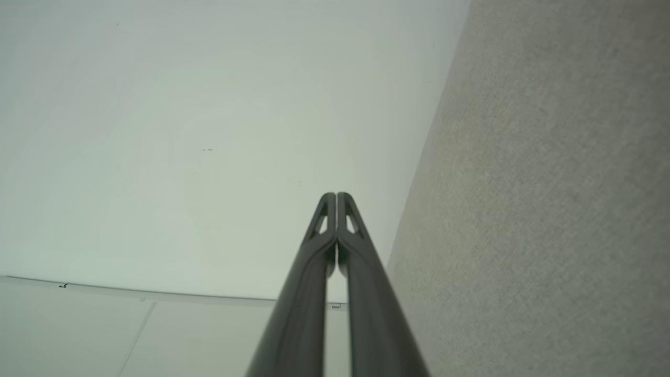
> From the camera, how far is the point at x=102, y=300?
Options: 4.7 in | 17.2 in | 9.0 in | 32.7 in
32.7 in
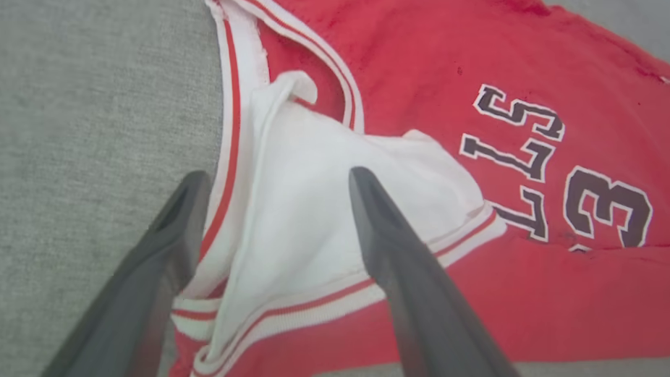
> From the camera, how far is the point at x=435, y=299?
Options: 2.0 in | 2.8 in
2.8 in
